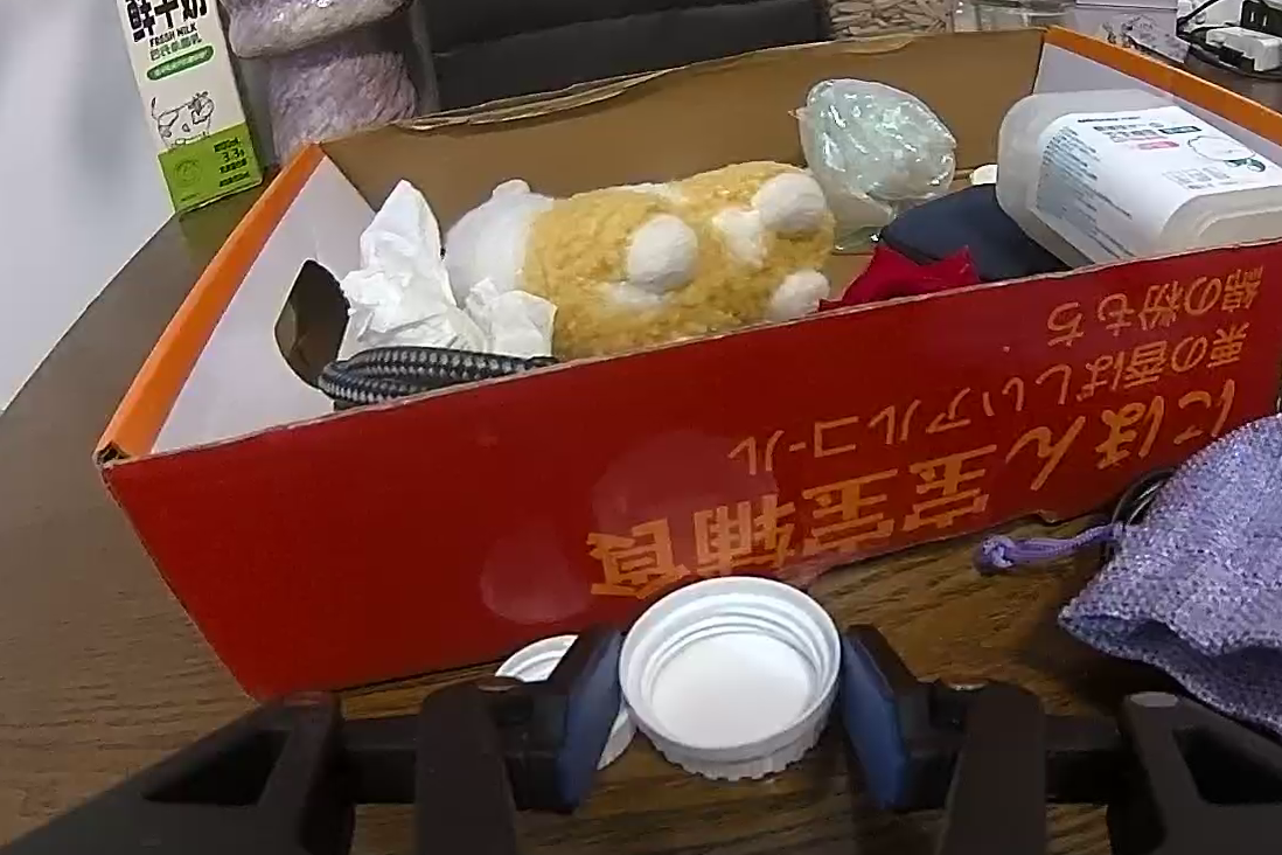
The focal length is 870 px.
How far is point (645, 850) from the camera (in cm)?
14.4
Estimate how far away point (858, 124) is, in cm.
30.3
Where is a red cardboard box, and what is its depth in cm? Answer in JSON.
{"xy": [458, 526], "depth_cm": 15.2}
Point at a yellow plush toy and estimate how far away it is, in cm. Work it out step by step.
Position in the image: (730, 247)
Edges: (450, 277), (831, 246)
Apparent size = √((831 − 450)² + (277 − 246)²) = 382 px
Actual size ≈ 11.5 cm
Distance = focal length × actual size / apparent size = 870 × 11.5 / 382 = 26.2 cm
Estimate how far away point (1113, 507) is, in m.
0.20
